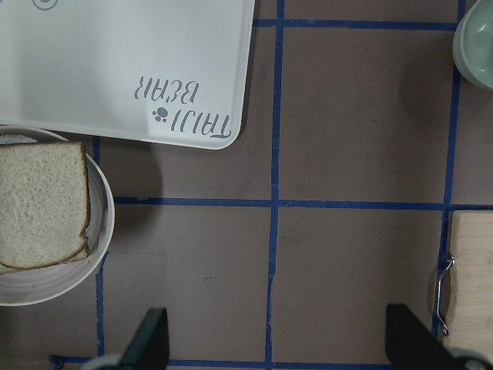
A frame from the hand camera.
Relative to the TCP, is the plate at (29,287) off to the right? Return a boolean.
False
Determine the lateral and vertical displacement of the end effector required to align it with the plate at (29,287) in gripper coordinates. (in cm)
left 30.1; down 11.1
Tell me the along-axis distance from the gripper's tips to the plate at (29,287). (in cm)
29.9
